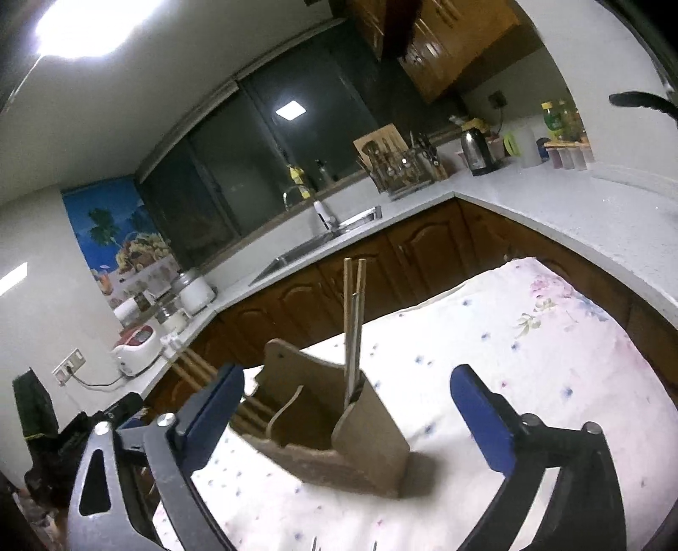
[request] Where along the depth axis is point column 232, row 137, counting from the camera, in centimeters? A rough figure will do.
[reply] That's 166 centimeters.
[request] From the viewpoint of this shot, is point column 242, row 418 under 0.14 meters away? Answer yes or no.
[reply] No
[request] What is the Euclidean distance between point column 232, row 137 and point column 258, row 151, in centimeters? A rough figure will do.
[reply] ~28 centimeters
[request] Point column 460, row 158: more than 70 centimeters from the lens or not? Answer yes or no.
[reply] Yes
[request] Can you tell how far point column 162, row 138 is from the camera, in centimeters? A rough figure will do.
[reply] Approximately 158 centimeters.
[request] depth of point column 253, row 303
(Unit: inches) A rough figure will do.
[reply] Close to 54 inches.
